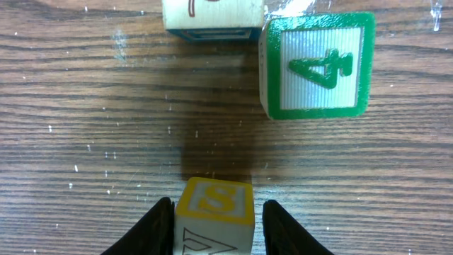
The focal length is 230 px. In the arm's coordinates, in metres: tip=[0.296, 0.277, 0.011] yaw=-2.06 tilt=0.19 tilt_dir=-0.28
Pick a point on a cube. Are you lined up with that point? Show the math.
Cube: pixel (214, 217)
Where the gripper would land: (223, 211)
Offset right in the image ≈ -0.003 m
Offset up in the image ≈ 0.005 m (measured parallel to the ground, though from here the point appears below the landing spot)
Image right, in the arm's axes = (cos(yaw), sin(yaw)) = (cos(-2.06), sin(-2.06)) = (-0.470, -0.883)
Image up, in the arm's axes = (-sin(yaw), cos(yaw)) = (0.883, -0.470)
Move = offset right * image right + offset up * image up = -0.003 * (-0.470, -0.883) + 0.005 * (0.883, -0.470) = (0.006, 0.000) m
New position = tip + move = (0.296, 0.277) + (0.006, 0.000) = (0.302, 0.277) m
Distance to move = sqrt(0.006^2 + 0.000^2) = 0.006 m
Lined up (within 0.02 m)? 0.006 < 0.02, so yes
